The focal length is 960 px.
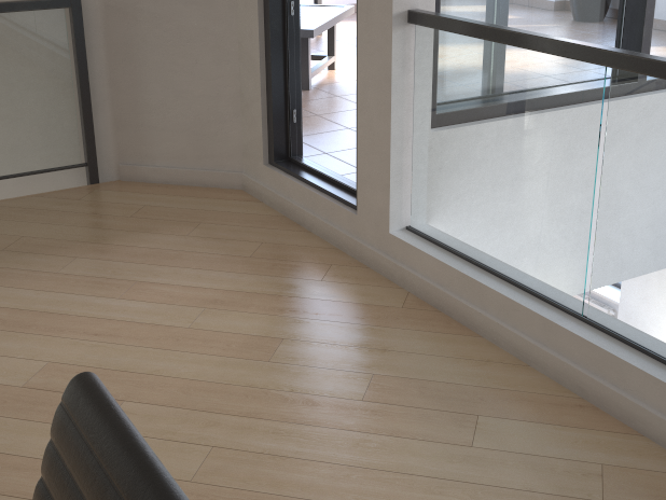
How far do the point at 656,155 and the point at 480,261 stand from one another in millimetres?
971

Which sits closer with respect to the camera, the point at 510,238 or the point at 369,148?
the point at 510,238

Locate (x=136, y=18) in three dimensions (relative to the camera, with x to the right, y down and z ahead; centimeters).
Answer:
(-102, -120, 493)

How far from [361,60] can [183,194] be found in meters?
1.57

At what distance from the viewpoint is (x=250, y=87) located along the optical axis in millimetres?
4819

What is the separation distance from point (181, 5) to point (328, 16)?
2413 millimetres

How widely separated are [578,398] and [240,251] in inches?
69.6

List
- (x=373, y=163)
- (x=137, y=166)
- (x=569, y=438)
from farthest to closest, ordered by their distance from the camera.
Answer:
(x=137, y=166) → (x=373, y=163) → (x=569, y=438)

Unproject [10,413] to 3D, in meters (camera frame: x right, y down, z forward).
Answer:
(-1.03, 0.52, 3.04)

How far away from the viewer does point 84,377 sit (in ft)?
4.10

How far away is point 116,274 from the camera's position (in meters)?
4.08

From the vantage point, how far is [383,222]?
13.0 ft

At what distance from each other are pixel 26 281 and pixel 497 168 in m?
2.01

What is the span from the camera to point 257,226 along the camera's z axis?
4.60 metres

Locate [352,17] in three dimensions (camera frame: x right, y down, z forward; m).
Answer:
(0.21, -2.50, 10.24)

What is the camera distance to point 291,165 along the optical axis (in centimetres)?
478

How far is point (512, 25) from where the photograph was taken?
415 cm

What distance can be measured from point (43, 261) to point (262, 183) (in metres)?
1.21

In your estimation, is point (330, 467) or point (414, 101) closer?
point (330, 467)

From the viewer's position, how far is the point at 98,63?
5.07 metres

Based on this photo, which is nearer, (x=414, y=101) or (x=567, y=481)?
(x=567, y=481)

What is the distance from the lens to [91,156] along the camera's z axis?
5.18 meters

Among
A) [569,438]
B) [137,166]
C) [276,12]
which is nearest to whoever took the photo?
[569,438]
